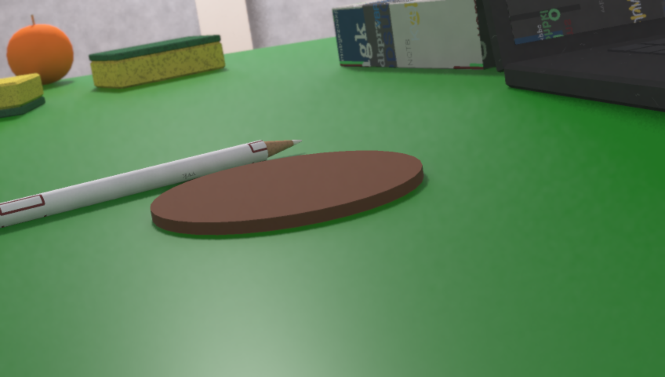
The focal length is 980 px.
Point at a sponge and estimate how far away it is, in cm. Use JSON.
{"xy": [157, 61], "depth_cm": 82.2}
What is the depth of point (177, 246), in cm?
29.0
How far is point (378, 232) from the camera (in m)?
0.273
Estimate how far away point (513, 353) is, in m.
0.180
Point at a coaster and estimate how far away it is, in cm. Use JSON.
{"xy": [287, 192], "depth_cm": 31.9}
